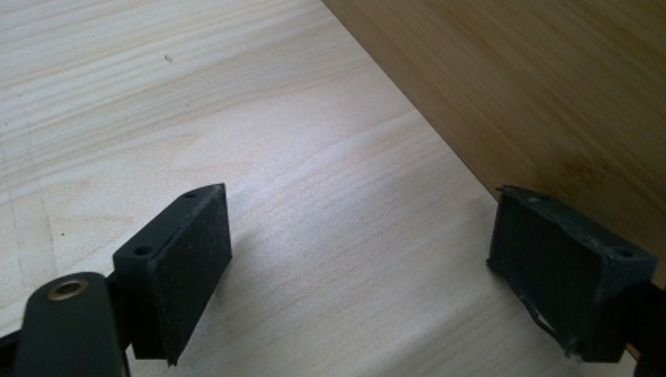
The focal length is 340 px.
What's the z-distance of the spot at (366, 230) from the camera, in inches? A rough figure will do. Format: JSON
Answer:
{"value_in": 5}
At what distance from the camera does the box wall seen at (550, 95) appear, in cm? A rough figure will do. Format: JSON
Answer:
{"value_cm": 10}
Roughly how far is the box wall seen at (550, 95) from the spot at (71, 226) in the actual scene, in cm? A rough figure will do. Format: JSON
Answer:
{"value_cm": 18}
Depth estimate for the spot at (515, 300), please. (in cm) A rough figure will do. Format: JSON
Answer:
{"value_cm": 13}
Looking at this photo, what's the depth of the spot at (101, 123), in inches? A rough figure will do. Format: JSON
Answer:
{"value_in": 6}
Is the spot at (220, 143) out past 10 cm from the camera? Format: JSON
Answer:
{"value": true}
